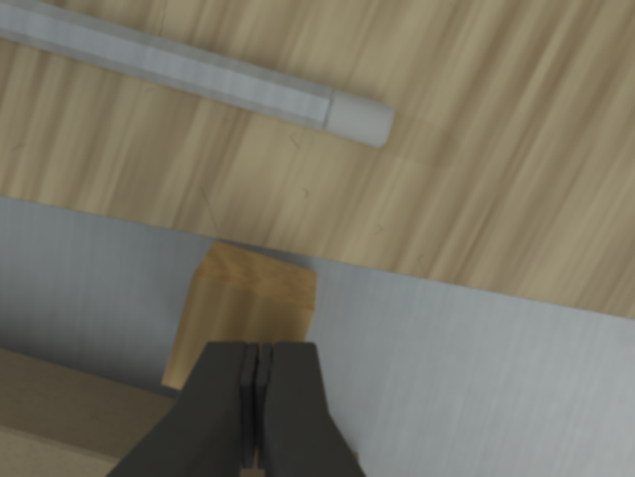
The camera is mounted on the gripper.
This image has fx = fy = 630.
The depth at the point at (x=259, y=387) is 0.109 m.
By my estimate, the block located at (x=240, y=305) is 0.129 m from the camera.
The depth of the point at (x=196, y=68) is 0.134 m.
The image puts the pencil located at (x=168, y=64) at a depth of 0.134 m.
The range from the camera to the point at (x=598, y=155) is 0.146 m.
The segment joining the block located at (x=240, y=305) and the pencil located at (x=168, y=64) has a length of 0.053 m.
